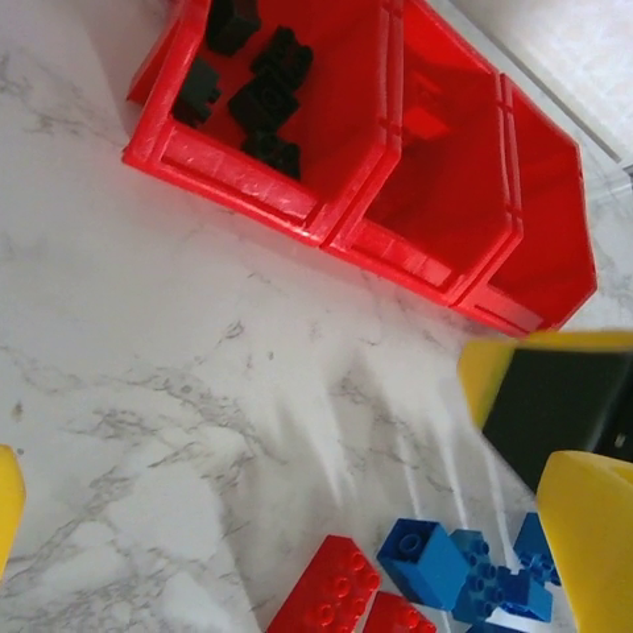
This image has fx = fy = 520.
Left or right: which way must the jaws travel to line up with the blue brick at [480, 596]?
Right.
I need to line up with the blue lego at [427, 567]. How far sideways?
8 centimeters right.
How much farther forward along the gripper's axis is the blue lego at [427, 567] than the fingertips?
11 centimeters.
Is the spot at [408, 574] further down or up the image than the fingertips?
Down.
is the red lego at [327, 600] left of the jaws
No.
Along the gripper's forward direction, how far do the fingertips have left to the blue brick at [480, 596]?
13 centimeters.
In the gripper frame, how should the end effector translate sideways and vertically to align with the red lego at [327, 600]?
2 centimeters right and 18 centimeters down.
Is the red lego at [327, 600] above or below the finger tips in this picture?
Below.
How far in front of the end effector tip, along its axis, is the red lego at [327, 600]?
9 centimeters.
